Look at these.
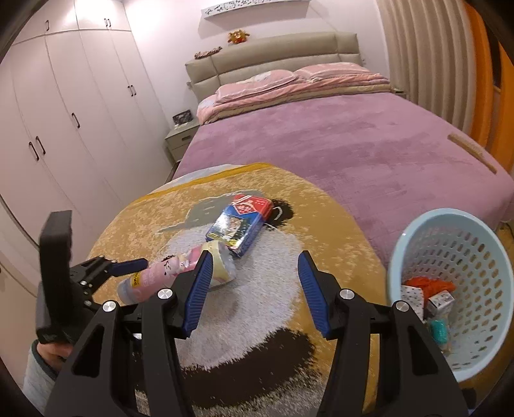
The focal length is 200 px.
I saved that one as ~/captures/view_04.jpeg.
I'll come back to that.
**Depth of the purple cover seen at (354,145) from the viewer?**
71.1 centimeters

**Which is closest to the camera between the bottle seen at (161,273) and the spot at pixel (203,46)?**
the bottle seen at (161,273)

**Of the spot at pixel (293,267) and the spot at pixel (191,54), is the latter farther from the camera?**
yes

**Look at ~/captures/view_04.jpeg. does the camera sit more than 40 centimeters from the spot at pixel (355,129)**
yes

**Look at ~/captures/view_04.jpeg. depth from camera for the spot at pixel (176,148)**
198.9 centimeters

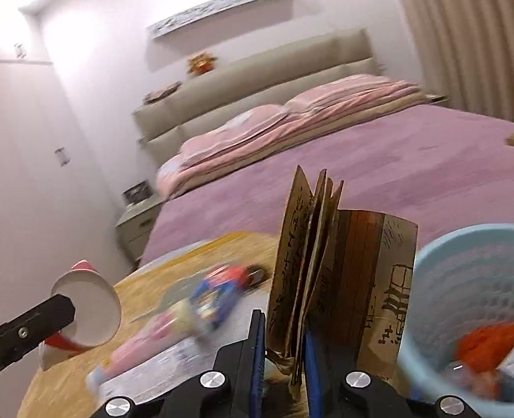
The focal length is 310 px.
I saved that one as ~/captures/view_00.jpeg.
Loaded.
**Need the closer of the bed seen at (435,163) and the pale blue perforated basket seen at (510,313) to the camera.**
the pale blue perforated basket

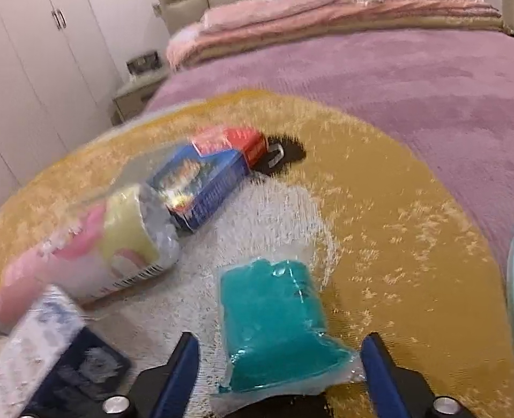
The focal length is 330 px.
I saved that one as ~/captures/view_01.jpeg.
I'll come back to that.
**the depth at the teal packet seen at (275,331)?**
10.9 centimeters

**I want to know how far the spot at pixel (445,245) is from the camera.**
14.0 centimeters

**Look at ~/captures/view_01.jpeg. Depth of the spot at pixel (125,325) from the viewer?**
16.3 centimeters

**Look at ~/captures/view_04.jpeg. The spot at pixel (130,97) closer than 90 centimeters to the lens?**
no

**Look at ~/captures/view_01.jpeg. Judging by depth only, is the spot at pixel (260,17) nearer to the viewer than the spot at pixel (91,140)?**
yes

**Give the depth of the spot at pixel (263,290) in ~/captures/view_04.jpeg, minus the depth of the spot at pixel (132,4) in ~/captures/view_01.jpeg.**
-165.7 centimeters

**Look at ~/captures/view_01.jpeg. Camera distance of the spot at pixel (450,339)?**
10.8 centimeters

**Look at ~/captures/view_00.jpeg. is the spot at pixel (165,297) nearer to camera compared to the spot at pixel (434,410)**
no

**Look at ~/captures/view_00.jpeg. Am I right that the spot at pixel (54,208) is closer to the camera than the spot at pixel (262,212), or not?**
no

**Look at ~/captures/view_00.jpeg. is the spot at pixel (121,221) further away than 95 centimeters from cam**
yes

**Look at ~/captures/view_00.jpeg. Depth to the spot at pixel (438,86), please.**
209.8 centimeters

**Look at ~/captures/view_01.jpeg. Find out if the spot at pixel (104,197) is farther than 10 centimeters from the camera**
yes

